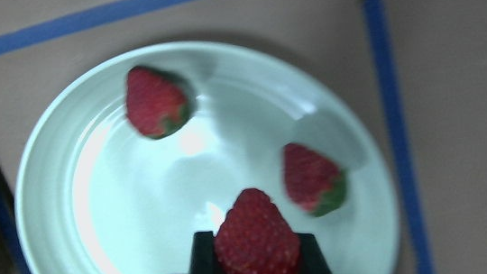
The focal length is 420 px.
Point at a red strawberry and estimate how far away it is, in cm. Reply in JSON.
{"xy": [259, 251], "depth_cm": 13.6}
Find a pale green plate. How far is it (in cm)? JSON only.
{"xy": [130, 214], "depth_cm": 24.5}
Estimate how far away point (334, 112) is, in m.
0.199
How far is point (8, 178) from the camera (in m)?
0.255
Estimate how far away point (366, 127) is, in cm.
22.6
